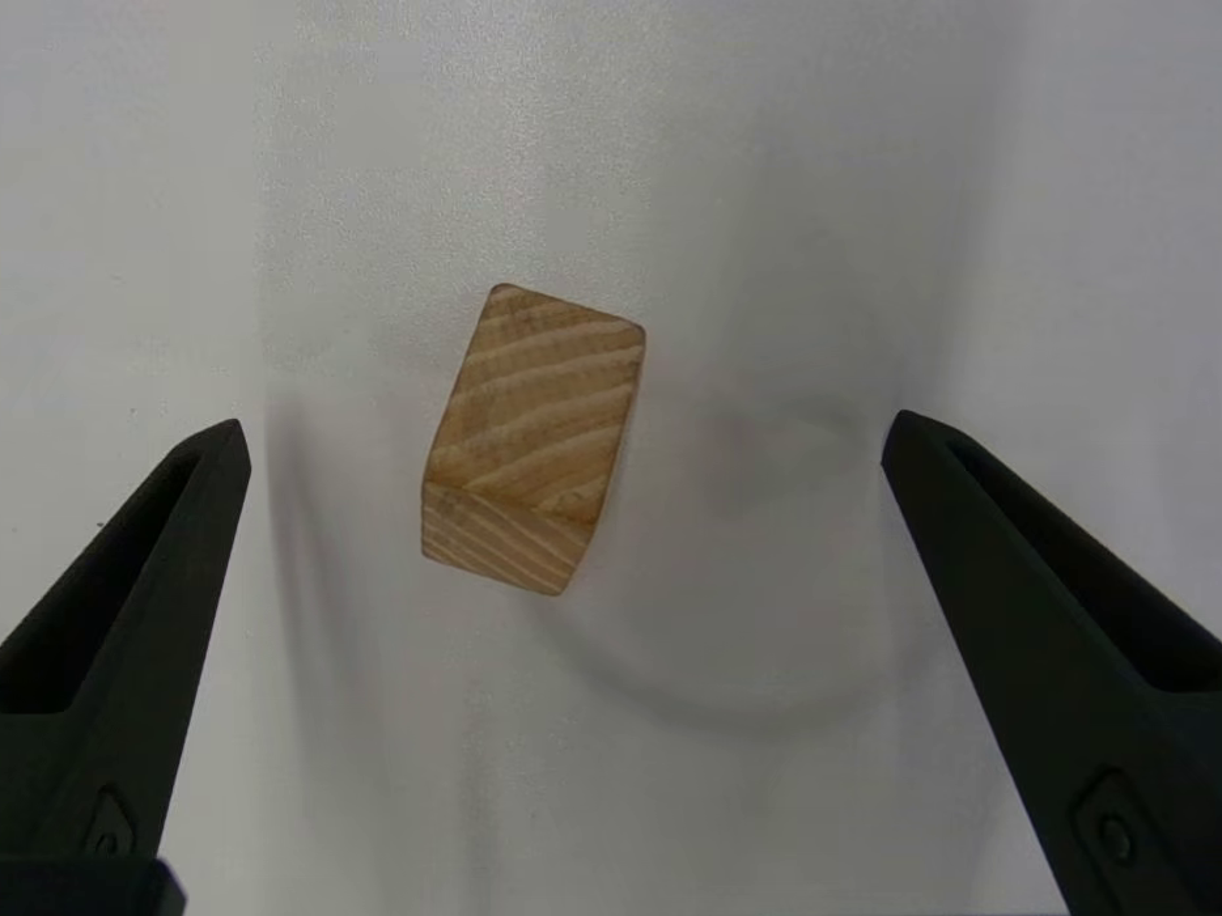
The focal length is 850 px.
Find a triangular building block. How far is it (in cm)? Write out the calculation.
Location: (529, 437)
Endpoints: (443, 413), (617, 467)
Size in pixels = √((617 − 443)² + (467 − 413)²) = 182 px
Real size ≈ 2.6 cm
Distance from the camera = focal length × real size / size in pixels = 850 × 2.6 / 182 = 12.1 cm
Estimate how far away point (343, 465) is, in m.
0.143
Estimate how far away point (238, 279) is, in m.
0.135
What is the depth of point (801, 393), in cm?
12.9
